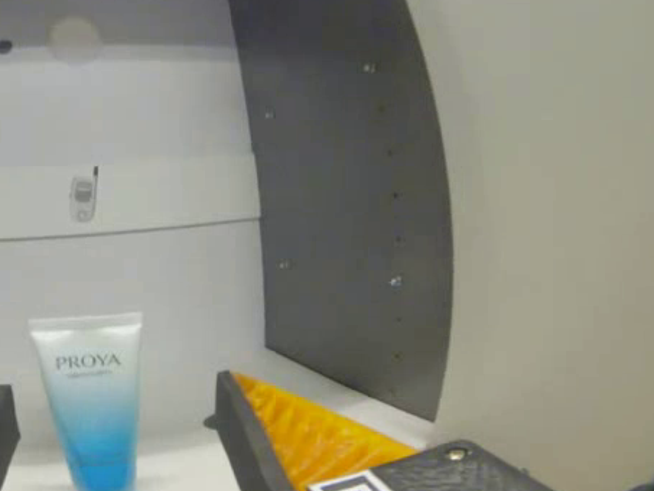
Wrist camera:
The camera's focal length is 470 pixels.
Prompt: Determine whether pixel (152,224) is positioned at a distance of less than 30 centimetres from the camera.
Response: no

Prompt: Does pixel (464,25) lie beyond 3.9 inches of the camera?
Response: yes

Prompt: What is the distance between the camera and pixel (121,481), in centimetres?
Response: 21.2 centimetres.

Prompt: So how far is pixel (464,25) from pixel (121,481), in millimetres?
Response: approx 335 millimetres

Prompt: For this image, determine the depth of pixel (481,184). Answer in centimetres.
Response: Its depth is about 25.4 centimetres.

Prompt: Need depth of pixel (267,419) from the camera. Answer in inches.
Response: That's 5.2 inches.

